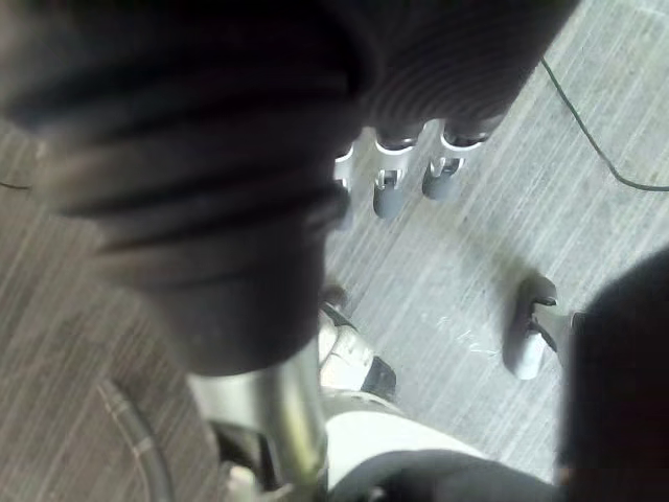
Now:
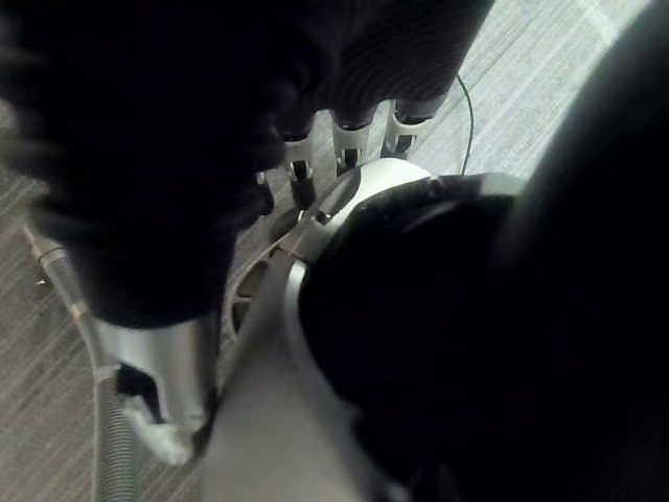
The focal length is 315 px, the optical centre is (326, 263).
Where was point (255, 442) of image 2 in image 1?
out of view
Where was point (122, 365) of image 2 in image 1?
on the gripper
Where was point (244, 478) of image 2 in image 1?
out of view
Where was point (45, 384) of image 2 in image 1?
[147, 484]
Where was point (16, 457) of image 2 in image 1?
out of view
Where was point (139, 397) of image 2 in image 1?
on the gripper
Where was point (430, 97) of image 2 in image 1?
on the gripper
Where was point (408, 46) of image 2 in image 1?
on the gripper
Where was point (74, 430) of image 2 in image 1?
out of view
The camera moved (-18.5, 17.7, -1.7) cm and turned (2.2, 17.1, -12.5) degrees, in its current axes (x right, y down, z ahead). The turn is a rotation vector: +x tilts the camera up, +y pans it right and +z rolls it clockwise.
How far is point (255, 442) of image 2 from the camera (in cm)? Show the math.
Same point in image 1: out of view, so can't triangulate
Depth by eye ~ 6.9 cm
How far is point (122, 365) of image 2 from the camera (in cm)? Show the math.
Same point in image 1: it moves with the camera, so can't triangulate
Depth by eye ~ 6.8 cm
